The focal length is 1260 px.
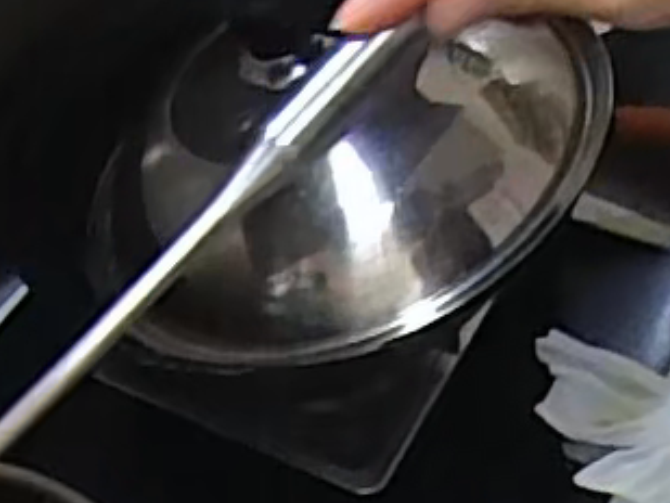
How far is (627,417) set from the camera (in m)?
0.81

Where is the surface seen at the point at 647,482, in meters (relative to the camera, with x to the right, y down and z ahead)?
(0.188, 0.139, 0.767)

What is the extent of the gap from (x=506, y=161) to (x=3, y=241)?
1.122 ft

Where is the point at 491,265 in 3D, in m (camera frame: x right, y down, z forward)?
(0.081, 0.007, 0.655)

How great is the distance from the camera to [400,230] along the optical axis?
68.5 centimetres

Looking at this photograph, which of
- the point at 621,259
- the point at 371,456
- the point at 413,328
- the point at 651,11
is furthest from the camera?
the point at 621,259

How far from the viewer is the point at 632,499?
76.4cm

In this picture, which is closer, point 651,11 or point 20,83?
point 651,11

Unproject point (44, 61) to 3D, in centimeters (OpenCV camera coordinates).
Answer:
(-19.1, -12.5, 82.2)

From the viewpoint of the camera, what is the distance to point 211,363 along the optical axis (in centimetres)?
66.8

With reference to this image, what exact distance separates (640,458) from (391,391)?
0.16 m

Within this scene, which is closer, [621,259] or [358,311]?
[358,311]

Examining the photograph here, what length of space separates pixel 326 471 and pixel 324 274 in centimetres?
16.6

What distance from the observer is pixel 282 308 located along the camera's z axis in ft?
2.25

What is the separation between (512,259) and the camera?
65.8 centimetres

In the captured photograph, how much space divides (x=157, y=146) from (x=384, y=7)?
0.49m

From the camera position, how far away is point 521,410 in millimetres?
940

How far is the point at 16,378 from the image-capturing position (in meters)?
0.88

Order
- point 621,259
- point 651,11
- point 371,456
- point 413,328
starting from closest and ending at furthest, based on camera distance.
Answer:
point 651,11 < point 413,328 < point 371,456 < point 621,259

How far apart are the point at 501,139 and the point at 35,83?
312 mm

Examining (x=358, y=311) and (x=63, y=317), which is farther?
(x=63, y=317)

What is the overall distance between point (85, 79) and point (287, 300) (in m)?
0.25

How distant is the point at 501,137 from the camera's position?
0.72 meters
